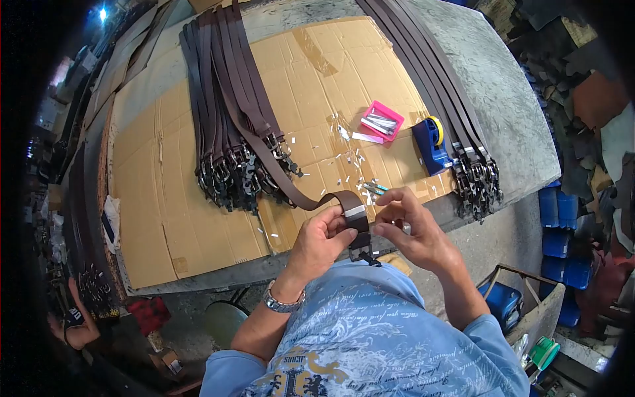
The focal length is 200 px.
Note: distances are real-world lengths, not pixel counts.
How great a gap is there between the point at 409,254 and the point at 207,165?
52.2 centimetres

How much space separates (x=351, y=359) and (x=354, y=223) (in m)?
0.203

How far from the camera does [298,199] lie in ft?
1.683

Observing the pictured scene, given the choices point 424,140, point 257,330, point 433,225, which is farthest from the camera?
point 424,140

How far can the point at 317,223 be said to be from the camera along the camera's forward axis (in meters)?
0.288

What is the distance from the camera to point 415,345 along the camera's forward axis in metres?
0.201

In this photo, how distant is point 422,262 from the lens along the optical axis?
9.69 inches

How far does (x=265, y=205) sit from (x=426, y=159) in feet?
1.545

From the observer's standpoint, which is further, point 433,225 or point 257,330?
point 257,330

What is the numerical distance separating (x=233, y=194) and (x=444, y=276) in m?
0.536

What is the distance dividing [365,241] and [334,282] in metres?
0.099

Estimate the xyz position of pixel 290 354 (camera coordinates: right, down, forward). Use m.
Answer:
(-0.056, 0.187, 0.199)

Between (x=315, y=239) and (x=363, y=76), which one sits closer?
(x=315, y=239)

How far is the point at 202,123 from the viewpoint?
0.514 m

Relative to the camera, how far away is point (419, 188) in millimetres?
546

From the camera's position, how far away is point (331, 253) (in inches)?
10.96

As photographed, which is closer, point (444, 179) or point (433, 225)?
point (433, 225)

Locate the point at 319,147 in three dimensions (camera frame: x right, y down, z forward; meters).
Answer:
(-0.043, -0.158, 0.544)

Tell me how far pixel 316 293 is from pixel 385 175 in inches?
13.96

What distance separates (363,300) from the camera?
30.7 centimetres

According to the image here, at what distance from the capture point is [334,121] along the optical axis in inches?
21.49

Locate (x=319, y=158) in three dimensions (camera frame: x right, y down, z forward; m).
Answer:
(-0.045, -0.124, 0.542)

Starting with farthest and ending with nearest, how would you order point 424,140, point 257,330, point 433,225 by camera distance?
point 424,140, point 257,330, point 433,225
